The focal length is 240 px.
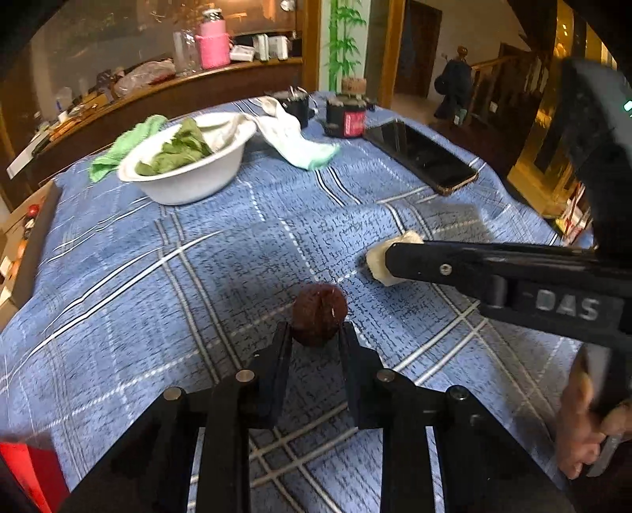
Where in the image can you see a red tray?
[31,469]

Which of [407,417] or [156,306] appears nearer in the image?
[407,417]

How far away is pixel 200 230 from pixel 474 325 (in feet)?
0.714

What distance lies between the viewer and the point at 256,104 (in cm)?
37.1

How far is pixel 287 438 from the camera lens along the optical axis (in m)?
0.102

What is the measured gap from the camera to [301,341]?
0.118 meters

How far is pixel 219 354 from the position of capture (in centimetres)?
12.9

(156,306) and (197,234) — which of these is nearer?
(156,306)

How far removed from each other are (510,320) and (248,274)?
146mm

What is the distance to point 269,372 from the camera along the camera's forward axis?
80mm

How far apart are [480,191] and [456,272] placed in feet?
0.702

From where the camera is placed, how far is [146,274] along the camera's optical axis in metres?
0.144

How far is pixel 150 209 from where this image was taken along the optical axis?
0.671ft

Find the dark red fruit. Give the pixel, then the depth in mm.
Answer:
[319, 314], 119 mm

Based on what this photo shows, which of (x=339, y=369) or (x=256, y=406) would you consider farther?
(x=339, y=369)

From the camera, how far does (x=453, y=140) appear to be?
196.1 centimetres

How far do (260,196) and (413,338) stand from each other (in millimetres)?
167

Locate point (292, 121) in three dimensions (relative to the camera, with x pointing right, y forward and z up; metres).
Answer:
(-0.028, 0.253, 0.173)

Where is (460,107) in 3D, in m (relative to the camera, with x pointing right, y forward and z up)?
(1.630, 1.933, 1.785)

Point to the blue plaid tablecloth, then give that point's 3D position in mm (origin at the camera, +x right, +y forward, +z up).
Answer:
[221,252], at (-62, 151, 8)
